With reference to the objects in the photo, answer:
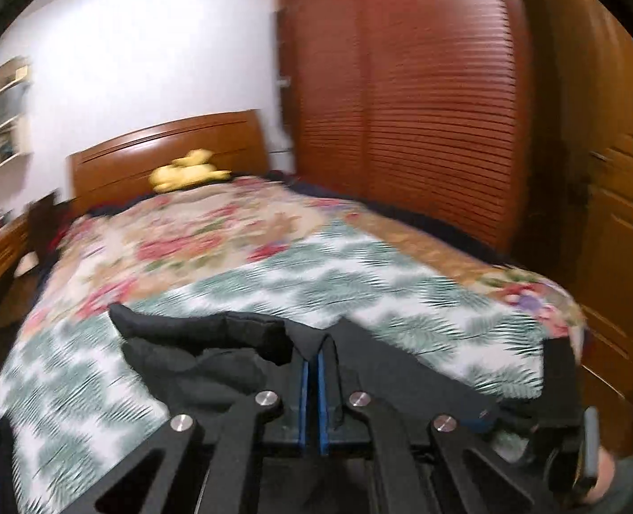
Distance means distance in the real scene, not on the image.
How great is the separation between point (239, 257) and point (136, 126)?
151.5 centimetres

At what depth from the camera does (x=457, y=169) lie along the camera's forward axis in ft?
2.58

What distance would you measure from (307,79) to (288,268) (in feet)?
4.14

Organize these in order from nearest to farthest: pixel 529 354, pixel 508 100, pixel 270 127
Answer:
pixel 529 354 → pixel 508 100 → pixel 270 127

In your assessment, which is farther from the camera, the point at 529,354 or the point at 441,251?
the point at 441,251

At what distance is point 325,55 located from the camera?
115.8cm

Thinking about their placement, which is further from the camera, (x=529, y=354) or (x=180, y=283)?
(x=180, y=283)

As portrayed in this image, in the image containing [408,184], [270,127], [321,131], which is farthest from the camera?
[270,127]

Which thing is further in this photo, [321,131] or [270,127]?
[270,127]

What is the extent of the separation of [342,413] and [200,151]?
1.89 m

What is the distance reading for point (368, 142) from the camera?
112.3 cm

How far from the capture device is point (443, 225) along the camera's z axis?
784 millimetres

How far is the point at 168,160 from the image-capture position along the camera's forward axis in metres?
1.56

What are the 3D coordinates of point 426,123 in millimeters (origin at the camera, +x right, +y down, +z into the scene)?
(387, -474, 829)

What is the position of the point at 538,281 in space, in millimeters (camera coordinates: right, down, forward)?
(527, 49, 490)

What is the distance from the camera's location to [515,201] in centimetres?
63.0

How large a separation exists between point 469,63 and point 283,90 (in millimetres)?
1514

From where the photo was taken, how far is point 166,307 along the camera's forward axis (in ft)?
1.91

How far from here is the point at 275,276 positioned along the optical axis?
690mm

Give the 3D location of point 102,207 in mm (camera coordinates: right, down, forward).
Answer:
(-1301, -328, 1281)

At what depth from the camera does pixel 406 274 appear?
24.10 inches

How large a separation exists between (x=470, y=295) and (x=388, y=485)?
0.56m

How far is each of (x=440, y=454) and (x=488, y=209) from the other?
34.17 inches
